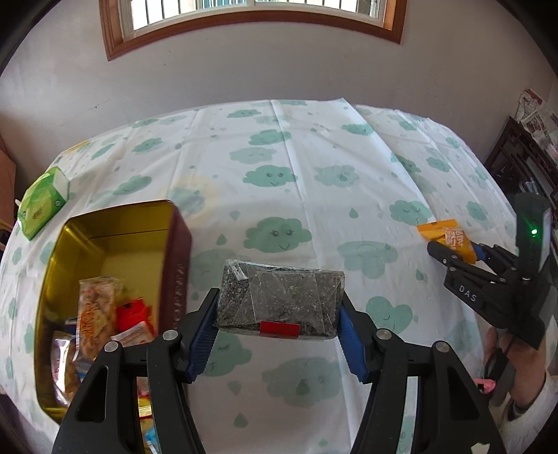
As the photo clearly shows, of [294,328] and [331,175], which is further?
[331,175]

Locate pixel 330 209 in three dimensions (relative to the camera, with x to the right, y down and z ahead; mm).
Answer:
(60, -33, 243)

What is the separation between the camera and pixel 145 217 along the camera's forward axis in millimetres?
195

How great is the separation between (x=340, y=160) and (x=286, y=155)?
8.2 centimetres

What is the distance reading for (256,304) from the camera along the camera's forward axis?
0.097m

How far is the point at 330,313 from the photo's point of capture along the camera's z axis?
3.77 inches

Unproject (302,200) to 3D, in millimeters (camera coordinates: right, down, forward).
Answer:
(29, -43, 249)

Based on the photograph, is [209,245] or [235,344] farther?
[209,245]

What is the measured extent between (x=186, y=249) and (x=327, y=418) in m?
0.199

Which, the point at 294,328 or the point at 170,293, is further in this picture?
the point at 170,293

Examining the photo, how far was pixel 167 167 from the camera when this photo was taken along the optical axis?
0.287m

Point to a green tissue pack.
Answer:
[42,203]

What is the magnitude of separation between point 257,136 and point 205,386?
0.348m

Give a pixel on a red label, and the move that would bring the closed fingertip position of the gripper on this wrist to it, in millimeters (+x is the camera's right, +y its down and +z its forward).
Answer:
(280, 330), offset (1, 8, -38)

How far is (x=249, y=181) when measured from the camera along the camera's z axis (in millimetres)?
267

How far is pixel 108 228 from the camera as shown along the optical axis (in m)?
0.199

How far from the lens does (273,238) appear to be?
0.220 metres

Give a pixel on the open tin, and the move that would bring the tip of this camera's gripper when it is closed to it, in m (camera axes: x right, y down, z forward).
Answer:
(174, 244), offset (-0.087, -0.028, 0.037)

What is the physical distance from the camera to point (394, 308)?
0.585 ft

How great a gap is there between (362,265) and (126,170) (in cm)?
38.6

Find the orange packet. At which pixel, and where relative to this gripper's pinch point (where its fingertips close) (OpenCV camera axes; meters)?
(450,236), offset (0.195, -0.036, 0.055)
